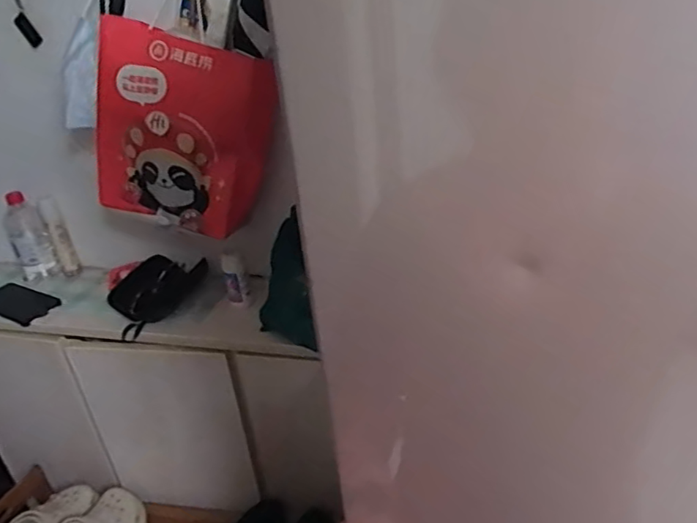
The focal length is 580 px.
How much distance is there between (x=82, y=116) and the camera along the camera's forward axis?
0.836 meters

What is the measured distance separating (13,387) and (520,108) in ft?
3.039

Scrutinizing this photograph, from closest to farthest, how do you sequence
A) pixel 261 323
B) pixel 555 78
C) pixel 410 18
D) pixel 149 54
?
pixel 555 78, pixel 410 18, pixel 149 54, pixel 261 323

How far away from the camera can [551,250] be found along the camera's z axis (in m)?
0.629

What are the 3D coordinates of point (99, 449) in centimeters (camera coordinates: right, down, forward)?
(-45.6, 34.6, 109.4)

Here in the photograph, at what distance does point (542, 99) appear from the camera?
0.536 m

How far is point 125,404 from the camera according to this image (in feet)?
3.536

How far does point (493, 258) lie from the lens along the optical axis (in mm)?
622

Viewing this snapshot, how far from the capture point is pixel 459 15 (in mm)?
469

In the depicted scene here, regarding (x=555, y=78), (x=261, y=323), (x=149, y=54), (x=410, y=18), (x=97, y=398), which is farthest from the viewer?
(x=97, y=398)

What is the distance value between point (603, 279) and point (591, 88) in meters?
0.216

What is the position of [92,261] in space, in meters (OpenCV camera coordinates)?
(-0.443, 0.000, 1.038)

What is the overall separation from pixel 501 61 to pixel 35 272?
2.877 ft

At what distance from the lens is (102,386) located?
104.6 cm

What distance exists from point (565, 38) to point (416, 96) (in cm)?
15.0

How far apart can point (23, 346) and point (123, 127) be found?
0.417 meters

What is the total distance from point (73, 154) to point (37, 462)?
556mm

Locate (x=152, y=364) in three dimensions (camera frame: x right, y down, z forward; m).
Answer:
(-0.347, 0.183, 1.056)

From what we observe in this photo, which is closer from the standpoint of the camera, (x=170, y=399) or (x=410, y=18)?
(x=410, y=18)

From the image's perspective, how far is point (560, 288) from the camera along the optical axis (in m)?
0.646

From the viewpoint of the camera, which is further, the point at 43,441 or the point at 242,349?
the point at 43,441

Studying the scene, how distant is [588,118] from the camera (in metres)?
0.557

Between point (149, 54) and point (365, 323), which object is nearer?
point (365, 323)
